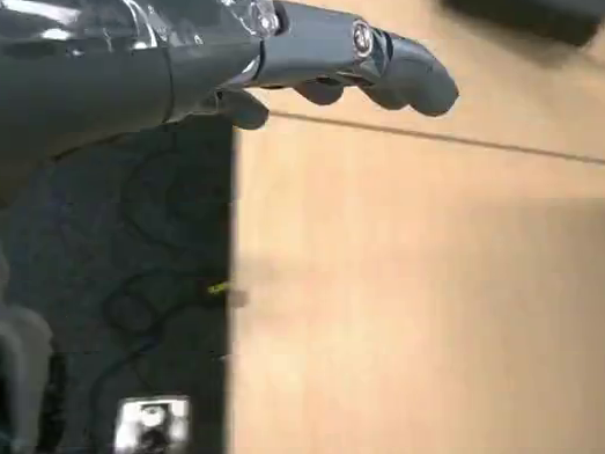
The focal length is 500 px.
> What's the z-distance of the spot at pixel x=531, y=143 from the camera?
21.9 inches
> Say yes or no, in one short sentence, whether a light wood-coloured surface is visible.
Yes, a light wood-coloured surface is visible.
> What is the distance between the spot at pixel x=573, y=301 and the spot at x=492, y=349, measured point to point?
4.3 inches
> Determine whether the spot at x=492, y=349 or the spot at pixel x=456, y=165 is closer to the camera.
the spot at x=492, y=349
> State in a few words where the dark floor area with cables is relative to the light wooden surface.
To the left of the wooden surface
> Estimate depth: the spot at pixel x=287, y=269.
16.6 inches
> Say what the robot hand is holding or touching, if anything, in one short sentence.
The robot hand does not appear to be holding anything.
